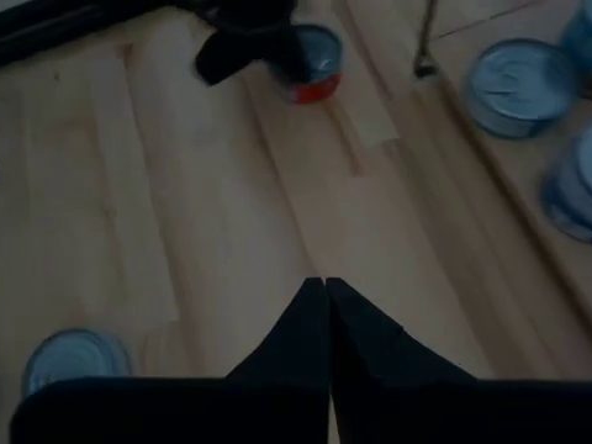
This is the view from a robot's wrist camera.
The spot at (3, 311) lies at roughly 406 mm from the camera.
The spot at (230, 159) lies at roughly 444 mm from the camera.
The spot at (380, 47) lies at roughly 478 mm from the camera.
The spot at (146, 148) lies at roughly 460 mm from the camera.
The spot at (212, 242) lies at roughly 410 mm from the camera.
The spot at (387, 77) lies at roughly 462 mm from the camera.
